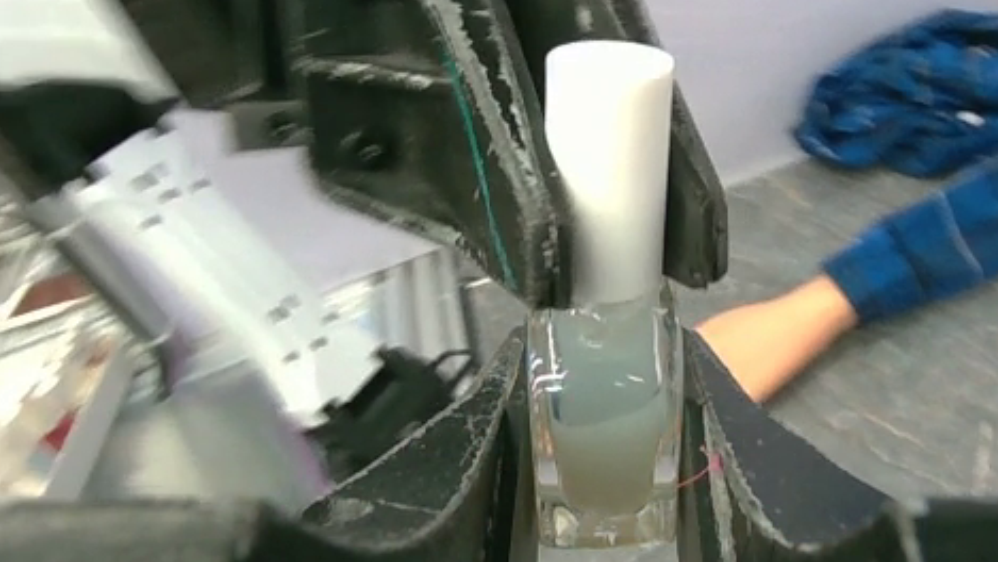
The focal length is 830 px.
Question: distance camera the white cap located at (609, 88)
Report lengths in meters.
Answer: 0.095

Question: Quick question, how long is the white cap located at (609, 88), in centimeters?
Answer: 3.2

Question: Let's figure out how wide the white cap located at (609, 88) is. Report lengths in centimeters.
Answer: 1.3

